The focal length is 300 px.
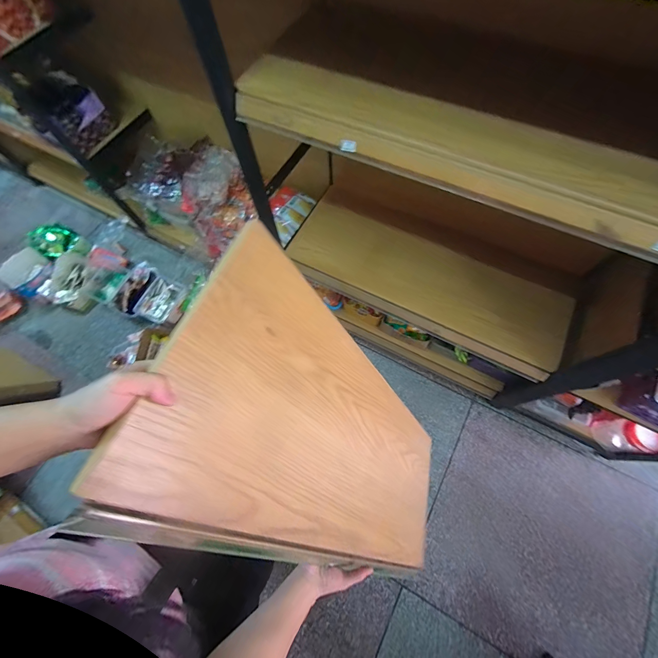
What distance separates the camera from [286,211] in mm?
1112

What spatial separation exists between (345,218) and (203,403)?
2.510 ft

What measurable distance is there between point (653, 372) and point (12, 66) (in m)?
1.954

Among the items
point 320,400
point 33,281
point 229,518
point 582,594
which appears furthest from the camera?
point 33,281

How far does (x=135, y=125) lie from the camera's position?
118.0cm

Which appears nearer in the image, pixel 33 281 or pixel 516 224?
pixel 516 224

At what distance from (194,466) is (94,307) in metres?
1.371

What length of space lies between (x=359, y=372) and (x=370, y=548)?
0.337 metres

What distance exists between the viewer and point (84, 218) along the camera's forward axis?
4.907 feet

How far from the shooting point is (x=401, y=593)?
3.195ft

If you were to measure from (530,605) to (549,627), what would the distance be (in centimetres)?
7.1

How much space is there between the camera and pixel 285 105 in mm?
525

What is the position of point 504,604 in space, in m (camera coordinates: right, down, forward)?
(0.567, 0.889, 0.955)

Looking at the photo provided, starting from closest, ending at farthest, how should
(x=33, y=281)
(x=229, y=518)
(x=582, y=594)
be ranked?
(x=229, y=518) < (x=582, y=594) < (x=33, y=281)

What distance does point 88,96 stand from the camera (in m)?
1.022

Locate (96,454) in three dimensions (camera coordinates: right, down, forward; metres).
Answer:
(-0.191, 0.103, 0.244)

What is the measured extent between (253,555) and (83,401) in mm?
283

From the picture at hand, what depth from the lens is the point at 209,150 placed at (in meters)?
1.141

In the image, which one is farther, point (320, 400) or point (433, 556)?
point (433, 556)

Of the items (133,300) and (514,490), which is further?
(133,300)

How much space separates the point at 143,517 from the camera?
26.8 cm

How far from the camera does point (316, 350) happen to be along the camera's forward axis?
19.11 inches

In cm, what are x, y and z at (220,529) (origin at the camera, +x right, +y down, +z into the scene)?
(-12.0, 22.1, 32.6)
